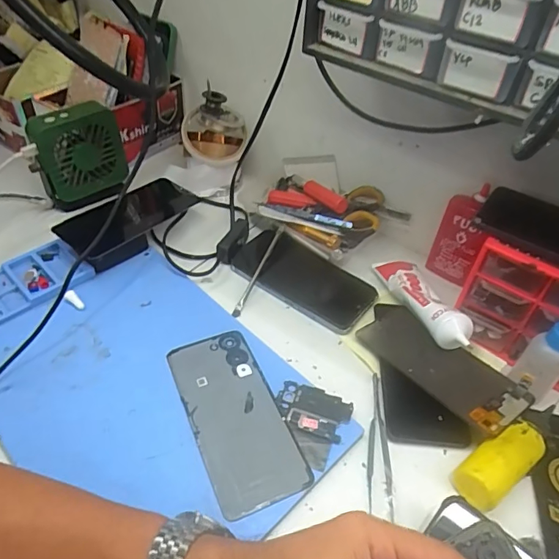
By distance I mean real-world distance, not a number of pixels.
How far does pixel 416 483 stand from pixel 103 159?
0.488m

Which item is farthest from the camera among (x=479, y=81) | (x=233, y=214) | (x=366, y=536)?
(x=233, y=214)

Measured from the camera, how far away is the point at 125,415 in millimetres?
390

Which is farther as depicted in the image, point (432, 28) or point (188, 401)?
point (188, 401)

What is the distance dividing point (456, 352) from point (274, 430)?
185 mm

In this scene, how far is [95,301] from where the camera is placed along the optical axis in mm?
474

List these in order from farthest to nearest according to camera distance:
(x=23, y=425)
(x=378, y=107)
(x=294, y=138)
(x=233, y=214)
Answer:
(x=294, y=138) > (x=233, y=214) > (x=378, y=107) > (x=23, y=425)

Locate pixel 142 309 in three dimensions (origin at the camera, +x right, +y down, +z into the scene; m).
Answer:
(-0.135, 0.029, 0.468)

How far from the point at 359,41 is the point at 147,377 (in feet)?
1.081

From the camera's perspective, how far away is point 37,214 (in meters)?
0.581

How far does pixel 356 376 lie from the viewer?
1.447 feet

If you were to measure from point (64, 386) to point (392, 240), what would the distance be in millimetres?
398

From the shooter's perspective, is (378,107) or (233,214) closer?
(378,107)

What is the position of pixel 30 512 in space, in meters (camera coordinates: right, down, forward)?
(-0.145, 0.136, 0.276)

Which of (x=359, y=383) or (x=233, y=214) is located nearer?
(x=359, y=383)

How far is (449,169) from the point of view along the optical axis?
19.84 inches

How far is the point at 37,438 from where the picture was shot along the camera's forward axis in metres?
0.378

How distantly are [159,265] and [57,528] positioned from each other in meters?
0.295

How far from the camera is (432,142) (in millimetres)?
500

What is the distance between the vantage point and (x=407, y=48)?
0.356 m

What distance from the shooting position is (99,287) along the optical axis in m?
0.489

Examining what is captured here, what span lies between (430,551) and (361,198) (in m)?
0.409

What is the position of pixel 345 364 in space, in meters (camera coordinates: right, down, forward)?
(0.063, 0.081, 0.451)
